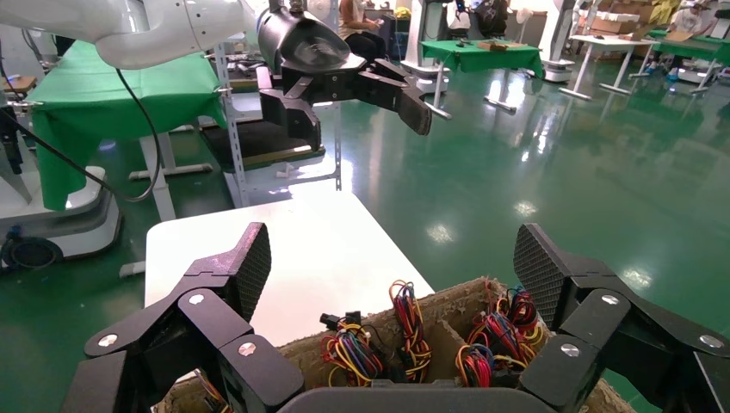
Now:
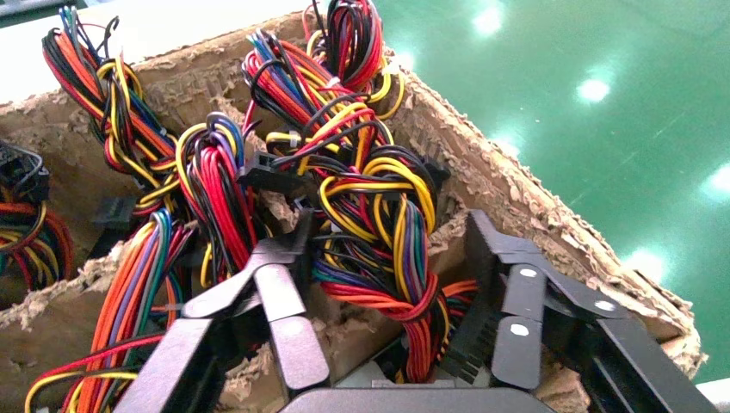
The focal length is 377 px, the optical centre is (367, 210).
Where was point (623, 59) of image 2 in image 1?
[656, 268]
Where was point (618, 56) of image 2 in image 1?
[650, 264]
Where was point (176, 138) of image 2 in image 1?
[422, 338]
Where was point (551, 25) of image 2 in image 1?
[586, 230]
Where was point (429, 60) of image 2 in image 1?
[481, 248]
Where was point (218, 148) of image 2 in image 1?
[481, 358]
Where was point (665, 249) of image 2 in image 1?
out of view
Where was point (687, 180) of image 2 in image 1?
out of view
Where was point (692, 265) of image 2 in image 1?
out of view
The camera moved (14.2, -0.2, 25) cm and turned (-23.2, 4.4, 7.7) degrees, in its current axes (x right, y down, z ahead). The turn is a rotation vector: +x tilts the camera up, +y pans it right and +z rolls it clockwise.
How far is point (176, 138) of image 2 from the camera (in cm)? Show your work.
Match in image 1: (422, 338)
Lens distortion: small
Corrected for the turn = (422, 338) rotated by (23.2, -4.4, -7.7) degrees = (396, 175)
Parallax in x = 396 - 176 = 220 px
Pixels from centre = 396 - 367 = 29 px
Depth = (focal length * move right - pixels from centre * move ahead) / parallax = (377 * 14.2 - 29 * 25) / 220 = (5353.4 - 725) / 220 = 4628.4 / 220 = 21.0 cm
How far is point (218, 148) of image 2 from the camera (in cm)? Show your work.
Match in image 1: (481, 358)
Lens distortion: small
Corrected for the turn = (481, 358) rotated by (23.2, -4.4, -7.7) degrees = (451, 184)
Parallax in x = 451 - 218 = 233 px
Pixels from centre = 451 - 367 = 84 px
Depth = (focal length * move right - pixels from centre * move ahead) / parallax = (377 * 14.2 - 84 * 25) / 233 = (5353.4 - 2100) / 233 = 3253.4 / 233 = 14.0 cm
